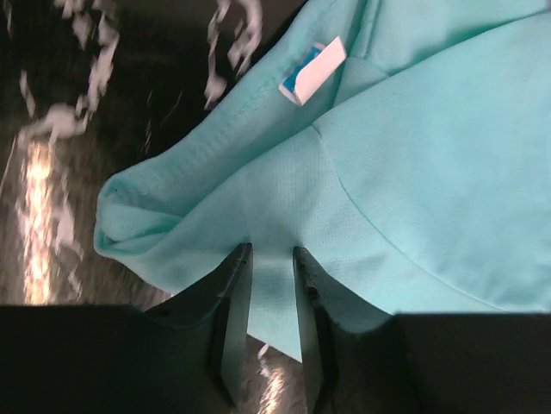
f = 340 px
* **closest between the teal fabric near column 408, row 174 and the white tag near column 322, row 62:** The white tag.
* **distance from the teal fabric near column 408, row 174 to the white tag near column 322, row 62:** 3 inches.
